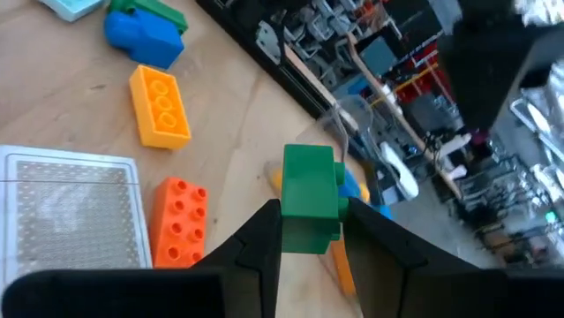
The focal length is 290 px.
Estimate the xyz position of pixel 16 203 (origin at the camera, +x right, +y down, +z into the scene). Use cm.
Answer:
(-12.2, 2.0, 12.9)

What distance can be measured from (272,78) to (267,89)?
47 mm

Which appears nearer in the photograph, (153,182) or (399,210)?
(153,182)

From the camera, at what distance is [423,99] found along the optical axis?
2368 mm

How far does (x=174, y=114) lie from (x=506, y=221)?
4979 millimetres

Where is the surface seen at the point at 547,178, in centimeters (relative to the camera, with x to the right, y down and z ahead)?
(352.3, 26.4, 370.7)

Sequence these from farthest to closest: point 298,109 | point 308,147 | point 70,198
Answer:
point 298,109
point 70,198
point 308,147

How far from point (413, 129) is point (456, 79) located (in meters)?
2.376

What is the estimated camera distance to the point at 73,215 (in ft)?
0.472

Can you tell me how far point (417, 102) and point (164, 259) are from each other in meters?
2.577

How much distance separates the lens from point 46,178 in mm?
142

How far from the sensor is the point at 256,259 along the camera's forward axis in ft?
0.200

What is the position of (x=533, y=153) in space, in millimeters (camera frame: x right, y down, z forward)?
(3423, -78, 3805)

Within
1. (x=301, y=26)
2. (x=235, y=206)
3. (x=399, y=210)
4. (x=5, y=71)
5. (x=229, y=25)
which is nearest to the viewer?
(x=5, y=71)

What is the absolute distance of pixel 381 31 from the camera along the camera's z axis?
6.188ft

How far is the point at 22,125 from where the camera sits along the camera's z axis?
16.3cm

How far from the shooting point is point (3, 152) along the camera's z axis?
134 mm

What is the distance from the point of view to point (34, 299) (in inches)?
1.37

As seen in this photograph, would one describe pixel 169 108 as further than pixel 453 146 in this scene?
No

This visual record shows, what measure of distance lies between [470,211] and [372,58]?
11.302 feet

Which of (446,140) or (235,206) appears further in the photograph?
(446,140)

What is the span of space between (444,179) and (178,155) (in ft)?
9.329

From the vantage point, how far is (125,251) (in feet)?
0.504
